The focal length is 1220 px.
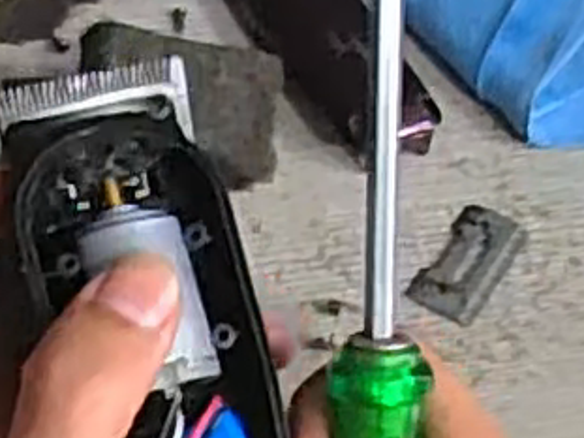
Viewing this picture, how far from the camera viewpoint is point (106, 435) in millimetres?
239

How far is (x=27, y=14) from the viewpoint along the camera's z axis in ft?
1.399

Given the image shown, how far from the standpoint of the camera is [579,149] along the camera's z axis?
0.391 meters

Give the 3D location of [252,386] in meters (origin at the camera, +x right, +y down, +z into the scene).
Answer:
(-0.009, 0.037, 0.268)

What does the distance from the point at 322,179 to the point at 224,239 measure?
118 mm

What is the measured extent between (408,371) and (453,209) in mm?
123

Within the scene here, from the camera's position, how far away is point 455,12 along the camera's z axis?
40.3cm

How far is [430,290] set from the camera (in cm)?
35.9

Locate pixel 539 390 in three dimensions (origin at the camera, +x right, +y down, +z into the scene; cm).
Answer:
(7.0, 4.8, 34.1)

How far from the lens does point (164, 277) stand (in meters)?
0.256

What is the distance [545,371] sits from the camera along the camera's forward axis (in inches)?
13.52

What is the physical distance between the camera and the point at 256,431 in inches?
10.52

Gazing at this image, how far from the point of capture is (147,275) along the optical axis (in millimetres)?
256

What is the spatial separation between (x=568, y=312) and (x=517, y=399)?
3.2 cm

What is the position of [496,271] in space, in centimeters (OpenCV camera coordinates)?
(6.1, 1.6, 36.2)
